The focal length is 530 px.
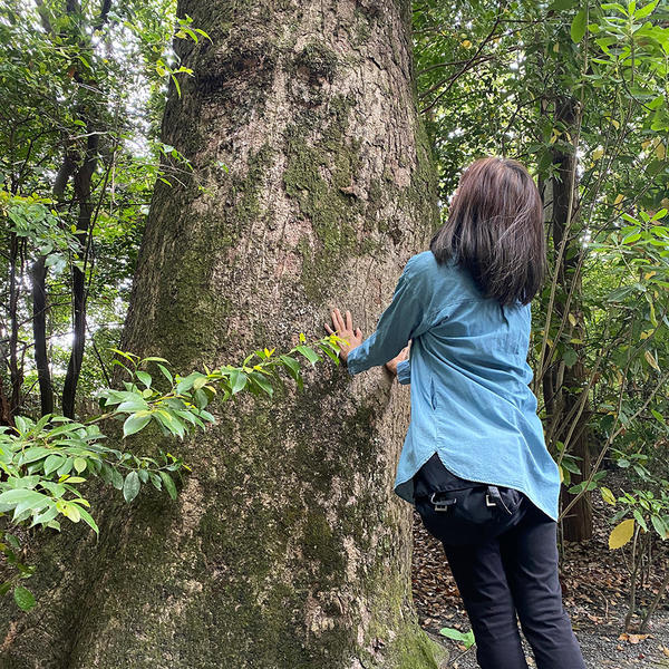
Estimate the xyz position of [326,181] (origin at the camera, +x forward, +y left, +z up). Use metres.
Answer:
(2.04, 0.03, 0.59)

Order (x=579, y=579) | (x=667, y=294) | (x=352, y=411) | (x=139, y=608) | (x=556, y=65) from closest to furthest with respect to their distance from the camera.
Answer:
(x=139, y=608) → (x=352, y=411) → (x=667, y=294) → (x=556, y=65) → (x=579, y=579)

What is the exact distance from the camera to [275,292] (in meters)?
1.86

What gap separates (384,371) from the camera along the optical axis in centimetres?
200

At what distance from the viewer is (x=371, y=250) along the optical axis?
6.79 ft

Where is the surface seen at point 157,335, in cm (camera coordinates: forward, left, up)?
(189, 63, 0)

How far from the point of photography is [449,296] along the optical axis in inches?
61.6

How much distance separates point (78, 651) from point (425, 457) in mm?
1126

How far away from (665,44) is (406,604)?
221 cm

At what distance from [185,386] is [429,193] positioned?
5.34 ft

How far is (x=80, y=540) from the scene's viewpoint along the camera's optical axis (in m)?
1.69

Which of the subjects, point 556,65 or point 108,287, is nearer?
point 556,65

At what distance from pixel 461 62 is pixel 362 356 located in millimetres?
3294

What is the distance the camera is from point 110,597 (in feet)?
5.02

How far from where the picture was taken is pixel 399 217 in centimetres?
219

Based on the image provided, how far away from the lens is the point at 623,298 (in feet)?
7.79

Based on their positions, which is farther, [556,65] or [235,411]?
[556,65]

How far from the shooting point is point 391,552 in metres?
1.87

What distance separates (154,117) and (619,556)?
19.2 ft

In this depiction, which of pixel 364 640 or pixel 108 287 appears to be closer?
pixel 364 640

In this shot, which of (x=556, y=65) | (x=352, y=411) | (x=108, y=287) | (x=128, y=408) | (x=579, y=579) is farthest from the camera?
(x=108, y=287)

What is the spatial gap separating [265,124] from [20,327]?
460 centimetres

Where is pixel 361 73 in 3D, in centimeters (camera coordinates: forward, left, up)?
(223, -12, 110)
